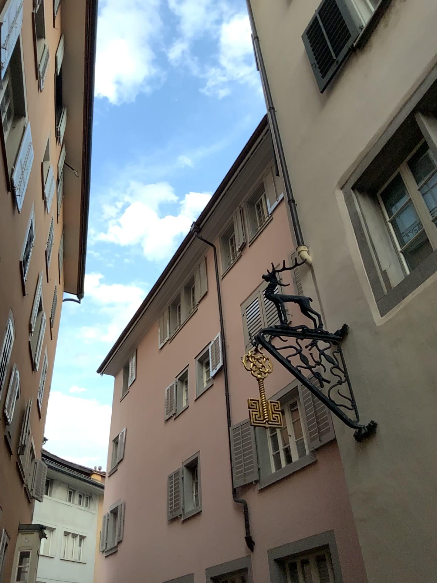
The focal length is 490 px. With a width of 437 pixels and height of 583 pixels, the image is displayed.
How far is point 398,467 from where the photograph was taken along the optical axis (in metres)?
3.46

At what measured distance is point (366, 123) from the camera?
4.56m

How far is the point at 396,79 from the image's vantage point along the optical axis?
4.19 metres

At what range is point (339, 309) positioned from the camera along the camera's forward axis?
4.54 meters

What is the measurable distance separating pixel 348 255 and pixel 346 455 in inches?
68.8

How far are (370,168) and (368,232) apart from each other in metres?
0.61

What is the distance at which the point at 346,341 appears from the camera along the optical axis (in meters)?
4.30

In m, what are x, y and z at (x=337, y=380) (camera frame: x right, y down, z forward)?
(1.04, 0.80, 4.34)

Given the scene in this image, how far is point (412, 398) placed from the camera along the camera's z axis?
11.2 ft

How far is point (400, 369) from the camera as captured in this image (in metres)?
3.59

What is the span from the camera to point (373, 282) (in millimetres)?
4105

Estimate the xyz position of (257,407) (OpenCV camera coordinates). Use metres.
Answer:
(0.29, 0.90, 3.74)

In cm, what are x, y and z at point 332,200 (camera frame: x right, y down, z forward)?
(113, -90, 491)

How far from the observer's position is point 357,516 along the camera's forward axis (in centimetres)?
385
